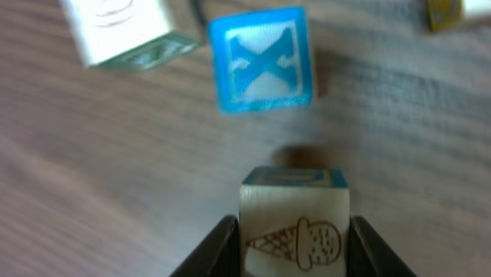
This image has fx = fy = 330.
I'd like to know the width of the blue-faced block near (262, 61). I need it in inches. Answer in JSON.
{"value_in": 1.2}

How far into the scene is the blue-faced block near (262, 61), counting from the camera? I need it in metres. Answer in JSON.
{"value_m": 0.099}

